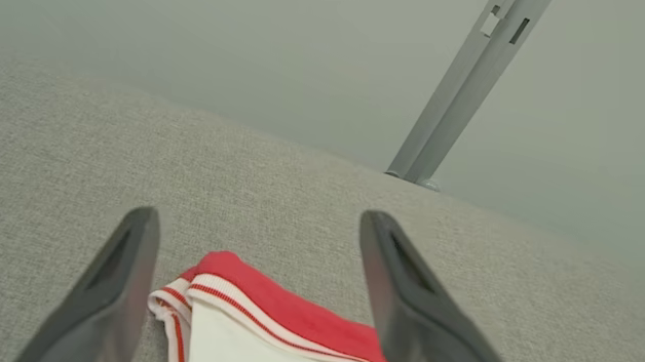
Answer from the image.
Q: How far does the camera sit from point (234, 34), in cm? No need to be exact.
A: It's about 67 centimeters away.
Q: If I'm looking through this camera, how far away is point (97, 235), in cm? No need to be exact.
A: Depth: 23 centimeters.
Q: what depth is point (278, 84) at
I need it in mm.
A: About 708 millimeters from the camera.
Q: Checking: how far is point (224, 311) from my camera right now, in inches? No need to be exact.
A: It's about 8 inches away.
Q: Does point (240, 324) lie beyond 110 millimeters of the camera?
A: yes
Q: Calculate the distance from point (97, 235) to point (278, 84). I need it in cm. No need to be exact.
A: About 50 centimeters, straight-line.
